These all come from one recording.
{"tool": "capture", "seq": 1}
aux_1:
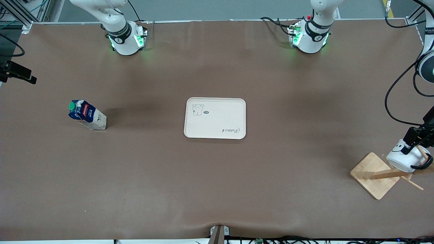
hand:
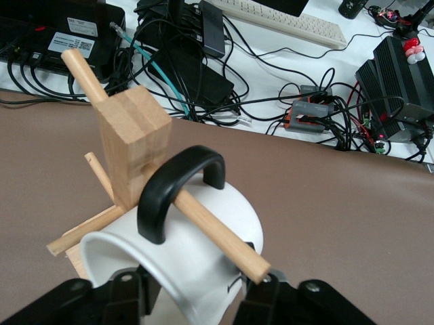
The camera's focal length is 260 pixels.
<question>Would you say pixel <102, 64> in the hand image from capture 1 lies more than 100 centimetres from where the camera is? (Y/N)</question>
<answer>N</answer>
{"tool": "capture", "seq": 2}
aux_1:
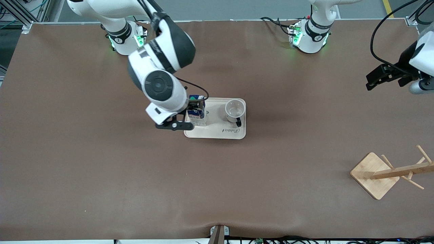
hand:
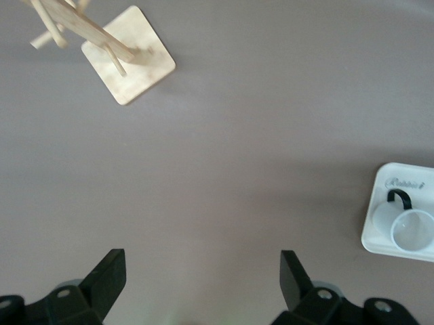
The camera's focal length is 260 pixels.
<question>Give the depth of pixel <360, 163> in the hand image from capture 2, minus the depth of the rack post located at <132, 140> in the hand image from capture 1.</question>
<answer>49.8 centimetres</answer>
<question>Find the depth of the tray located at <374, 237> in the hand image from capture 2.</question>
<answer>Around 62.9 centimetres</answer>
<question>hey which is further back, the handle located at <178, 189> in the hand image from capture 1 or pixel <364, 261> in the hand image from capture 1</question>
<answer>Pixel <364, 261> in the hand image from capture 1</answer>
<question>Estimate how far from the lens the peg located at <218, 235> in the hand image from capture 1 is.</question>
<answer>Around 11.3 centimetres</answer>
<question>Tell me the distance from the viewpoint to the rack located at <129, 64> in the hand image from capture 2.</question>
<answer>Around 59.5 centimetres</answer>
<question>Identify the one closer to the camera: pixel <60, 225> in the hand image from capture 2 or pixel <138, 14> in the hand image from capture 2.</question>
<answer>Pixel <138, 14> in the hand image from capture 2</answer>
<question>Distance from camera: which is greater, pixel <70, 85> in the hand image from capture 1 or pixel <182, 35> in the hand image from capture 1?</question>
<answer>Pixel <182, 35> in the hand image from capture 1</answer>
